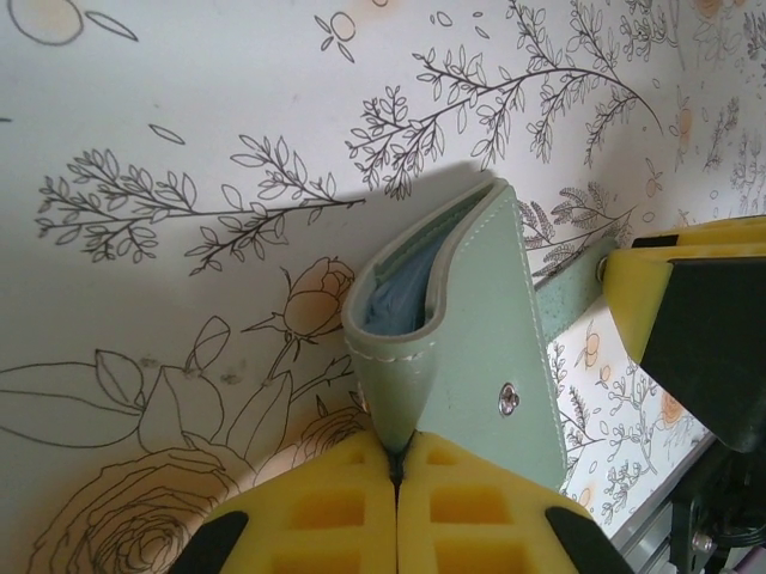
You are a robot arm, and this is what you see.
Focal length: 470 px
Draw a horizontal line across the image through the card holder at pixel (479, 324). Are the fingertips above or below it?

below

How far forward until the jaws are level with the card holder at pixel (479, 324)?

roughly 0.9 inches

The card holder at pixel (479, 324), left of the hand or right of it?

right

